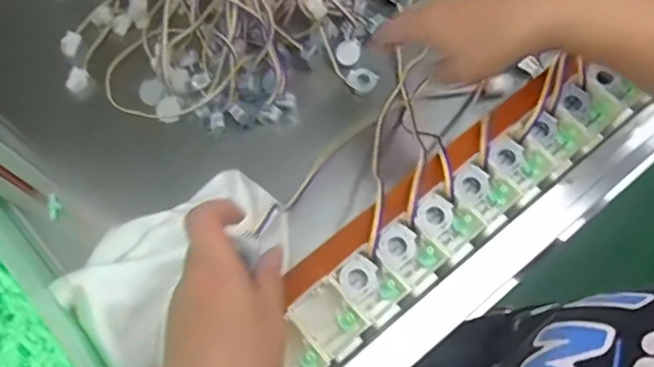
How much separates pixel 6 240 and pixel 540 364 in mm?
413

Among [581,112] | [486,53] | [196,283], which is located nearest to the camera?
[196,283]

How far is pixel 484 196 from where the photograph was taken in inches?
15.87

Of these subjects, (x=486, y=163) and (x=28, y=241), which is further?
(x=28, y=241)

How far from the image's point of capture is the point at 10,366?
44.4 cm

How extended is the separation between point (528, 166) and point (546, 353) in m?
0.178

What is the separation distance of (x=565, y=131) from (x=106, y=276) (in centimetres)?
37.3

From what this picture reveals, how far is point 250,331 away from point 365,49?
372 millimetres

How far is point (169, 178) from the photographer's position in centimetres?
71.7

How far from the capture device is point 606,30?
350 mm

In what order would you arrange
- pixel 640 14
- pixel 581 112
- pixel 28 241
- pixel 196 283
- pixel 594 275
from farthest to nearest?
pixel 594 275 > pixel 28 241 > pixel 581 112 > pixel 640 14 > pixel 196 283

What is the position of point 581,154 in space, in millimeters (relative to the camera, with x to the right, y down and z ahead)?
(196, -22, 438)

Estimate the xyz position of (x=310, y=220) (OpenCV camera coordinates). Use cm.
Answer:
(-1.8, 4.0, 61.6)

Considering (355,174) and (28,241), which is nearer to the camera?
(28,241)

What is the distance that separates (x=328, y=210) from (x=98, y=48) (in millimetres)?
306

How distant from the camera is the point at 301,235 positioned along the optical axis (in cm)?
61.3

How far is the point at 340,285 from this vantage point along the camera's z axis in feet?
1.230

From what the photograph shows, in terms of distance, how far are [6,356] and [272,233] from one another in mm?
235

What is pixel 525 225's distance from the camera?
29.50 inches

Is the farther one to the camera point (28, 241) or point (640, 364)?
point (28, 241)

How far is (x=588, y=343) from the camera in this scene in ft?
0.833

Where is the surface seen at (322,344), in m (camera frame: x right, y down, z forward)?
(-0.003, 0.106, 0.371)

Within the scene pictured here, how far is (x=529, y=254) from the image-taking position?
73.8cm
